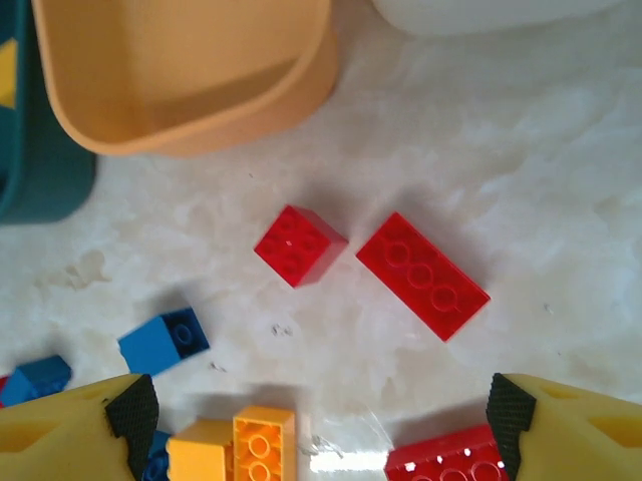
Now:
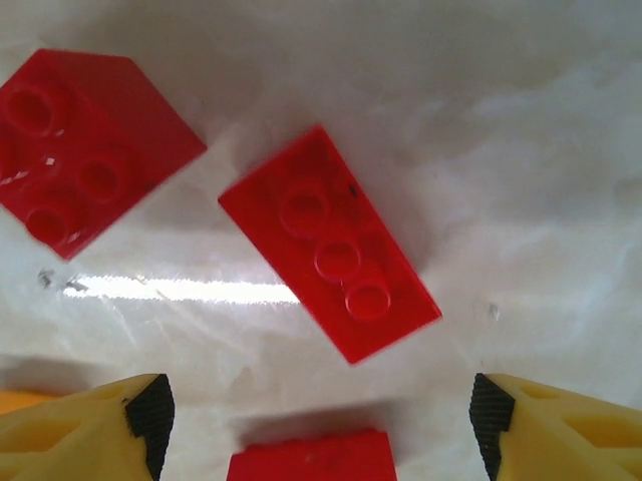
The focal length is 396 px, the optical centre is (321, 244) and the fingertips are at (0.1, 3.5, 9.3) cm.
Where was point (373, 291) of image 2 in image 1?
[445, 291]
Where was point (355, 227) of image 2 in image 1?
[426, 257]
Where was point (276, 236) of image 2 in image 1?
[386, 268]
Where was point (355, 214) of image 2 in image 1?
[425, 251]
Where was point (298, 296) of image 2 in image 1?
[404, 300]
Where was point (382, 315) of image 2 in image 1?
[454, 305]
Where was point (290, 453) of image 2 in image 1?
[426, 447]
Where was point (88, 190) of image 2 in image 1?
[304, 251]
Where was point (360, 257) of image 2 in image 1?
[432, 272]
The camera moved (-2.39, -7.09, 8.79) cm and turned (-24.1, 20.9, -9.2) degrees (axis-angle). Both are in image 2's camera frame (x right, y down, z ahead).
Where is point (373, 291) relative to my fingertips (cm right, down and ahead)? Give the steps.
Match in image 1: (445, 291)
Lens distortion: small
Without the rotation = (445, 291) rotated by (24.1, -20.9, 9.2) degrees = (302, 129)
Shift in y = 129 - 291 = -162 px
Pixels from centre = 129 - 244 = -115 px
Depth = (focal length * move down - pixels from centre * move ahead) / shift = (396 * (-7.09) - (-115) * 8.79) / (-162) = (-2807.64 - (-1010.85)) / (-162) = -1796.79 / (-162) = 11.1 cm
Right of the camera = (x - centre x) * depth / focal length = (373 - 321) * 11.1 / 396 = 1.5 cm
Down from the camera = (y - centre y) * depth / focal length = (291 - 244) * 11.1 / 396 = 1.3 cm
Offset = (right, down, depth) - fingertips = (1.5, 1.3, 11.1) - (0.1, 3.5, 9.3) = (1.4, -2.2, 1.8) cm
Between the fingers? no
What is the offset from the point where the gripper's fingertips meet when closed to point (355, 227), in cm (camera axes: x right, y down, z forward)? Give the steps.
Match in image 1: (426, 257)
Lens distortion: small
Without the rotation = (426, 257) rotated by (24.1, -20.9, 9.2) degrees = (290, 89)
Shift in y = 89 - 227 = -138 px
Pixels from centre = 89 - 244 = -155 px
Depth = (focal length * move down - pixels from centre * move ahead) / shift = (396 * (-7.09) - (-155) * 8.79) / (-138) = (-2807.64 - (-1362.45)) / (-138) = -1445.19 / (-138) = 10.5 cm
Right of the camera = (x - centre x) * depth / focal length = (355 - 321) * 10.5 / 396 = 0.9 cm
Down from the camera = (y - centre y) * depth / focal length = (227 - 244) * 10.5 / 396 = -0.5 cm
Offset = (right, down, depth) - fingertips = (0.9, -0.5, 10.5) - (0.1, 3.5, 9.3) = (0.8, -4.0, 1.2) cm
Between the fingers? no
